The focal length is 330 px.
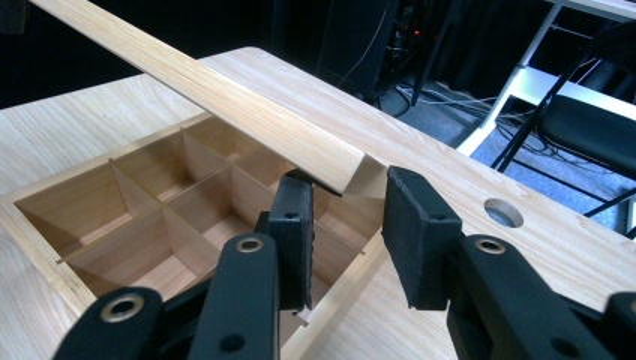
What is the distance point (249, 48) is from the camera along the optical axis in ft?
2.156

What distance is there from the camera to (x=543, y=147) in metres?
1.777

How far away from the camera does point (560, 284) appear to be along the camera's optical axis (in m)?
0.342

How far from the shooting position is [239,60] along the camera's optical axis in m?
0.612

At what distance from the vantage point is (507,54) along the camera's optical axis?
1.815 m

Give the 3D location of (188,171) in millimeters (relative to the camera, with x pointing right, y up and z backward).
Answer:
(-139, 8, -349)

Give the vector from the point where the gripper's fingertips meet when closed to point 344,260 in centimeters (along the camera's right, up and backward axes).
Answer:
(1.2, -5.7, -14.5)

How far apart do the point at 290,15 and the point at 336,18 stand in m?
0.217

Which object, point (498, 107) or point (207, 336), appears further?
point (498, 107)

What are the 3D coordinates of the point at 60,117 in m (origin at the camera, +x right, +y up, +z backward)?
(-0.326, 0.079, -0.410)

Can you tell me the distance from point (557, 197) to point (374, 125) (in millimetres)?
1363

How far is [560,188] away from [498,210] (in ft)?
4.601

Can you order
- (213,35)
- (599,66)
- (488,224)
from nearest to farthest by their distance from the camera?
(488,224) → (213,35) → (599,66)

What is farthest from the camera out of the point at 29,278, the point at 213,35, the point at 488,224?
the point at 213,35

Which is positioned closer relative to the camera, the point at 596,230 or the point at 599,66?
the point at 596,230

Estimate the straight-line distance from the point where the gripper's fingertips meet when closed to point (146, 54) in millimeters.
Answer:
91

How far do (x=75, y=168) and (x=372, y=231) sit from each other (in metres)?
0.262

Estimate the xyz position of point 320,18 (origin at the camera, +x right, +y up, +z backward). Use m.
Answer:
(0.013, 0.755, -1.525)

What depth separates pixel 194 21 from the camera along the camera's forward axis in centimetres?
119.2

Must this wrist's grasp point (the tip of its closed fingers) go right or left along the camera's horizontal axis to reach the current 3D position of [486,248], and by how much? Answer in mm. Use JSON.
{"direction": "right", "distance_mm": 27}

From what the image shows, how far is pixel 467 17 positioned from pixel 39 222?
2.158 meters

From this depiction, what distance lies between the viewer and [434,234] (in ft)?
0.239

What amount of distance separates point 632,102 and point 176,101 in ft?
6.875

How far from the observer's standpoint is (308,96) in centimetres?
55.2

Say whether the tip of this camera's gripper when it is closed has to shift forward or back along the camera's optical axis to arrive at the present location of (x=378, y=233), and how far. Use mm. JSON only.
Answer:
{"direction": "forward", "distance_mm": 144}

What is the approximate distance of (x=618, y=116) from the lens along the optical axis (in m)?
1.110

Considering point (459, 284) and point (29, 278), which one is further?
point (29, 278)
